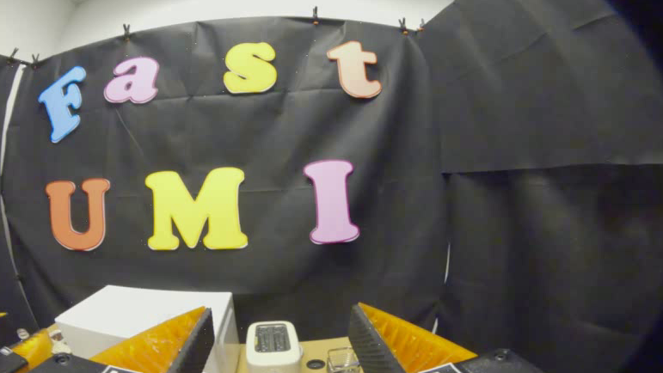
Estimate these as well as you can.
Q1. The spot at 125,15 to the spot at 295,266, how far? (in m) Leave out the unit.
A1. 1.470

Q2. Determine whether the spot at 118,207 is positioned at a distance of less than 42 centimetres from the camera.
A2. no

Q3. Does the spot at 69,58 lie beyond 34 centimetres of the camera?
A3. yes

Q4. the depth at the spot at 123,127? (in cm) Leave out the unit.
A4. 78.2

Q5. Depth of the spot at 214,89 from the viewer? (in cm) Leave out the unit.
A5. 89.5

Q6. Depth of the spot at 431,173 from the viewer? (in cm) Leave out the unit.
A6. 104.5

